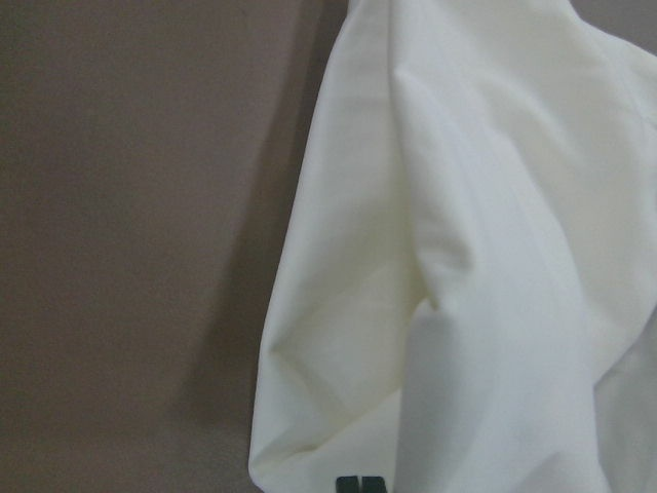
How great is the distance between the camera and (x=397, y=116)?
20.5 centimetres

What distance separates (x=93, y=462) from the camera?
0.512 ft

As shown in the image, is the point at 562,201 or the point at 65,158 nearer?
the point at 65,158

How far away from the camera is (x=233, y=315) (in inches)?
7.02

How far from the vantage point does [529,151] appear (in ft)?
0.783

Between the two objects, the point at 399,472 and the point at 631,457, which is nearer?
the point at 399,472

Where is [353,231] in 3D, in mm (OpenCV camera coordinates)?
(10, -7, 197)

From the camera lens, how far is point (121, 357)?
16.2cm

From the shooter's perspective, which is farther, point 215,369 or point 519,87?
point 519,87

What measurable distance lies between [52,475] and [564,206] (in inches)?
9.71

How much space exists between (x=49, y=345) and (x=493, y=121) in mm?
209

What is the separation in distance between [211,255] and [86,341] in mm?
50

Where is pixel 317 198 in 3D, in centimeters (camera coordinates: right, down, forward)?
(-0.5, -2.1, 19.3)

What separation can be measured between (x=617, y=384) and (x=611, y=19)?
0.211 m

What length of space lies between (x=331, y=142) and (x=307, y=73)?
0.100 ft

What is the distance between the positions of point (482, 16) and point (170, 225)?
180 mm

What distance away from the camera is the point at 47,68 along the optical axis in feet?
0.527

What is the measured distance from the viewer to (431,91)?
8.36 inches

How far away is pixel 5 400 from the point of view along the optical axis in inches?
5.82

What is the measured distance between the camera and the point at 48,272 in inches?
6.13

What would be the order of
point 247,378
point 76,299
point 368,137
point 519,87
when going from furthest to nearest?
1. point 519,87
2. point 368,137
3. point 247,378
4. point 76,299

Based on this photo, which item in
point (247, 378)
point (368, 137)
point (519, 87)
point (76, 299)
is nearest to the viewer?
point (76, 299)

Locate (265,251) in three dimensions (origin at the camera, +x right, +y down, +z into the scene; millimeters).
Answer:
(-25, 1, 185)
